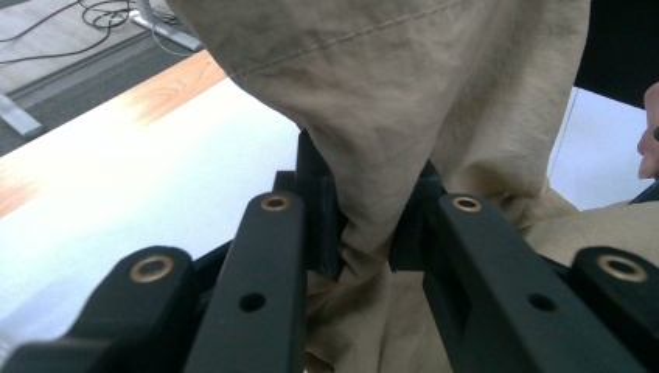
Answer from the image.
Prompt: what depth is the tan cloth at (434, 94) at
I need it in millimetres. Return JSON.
Response: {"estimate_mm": 77}

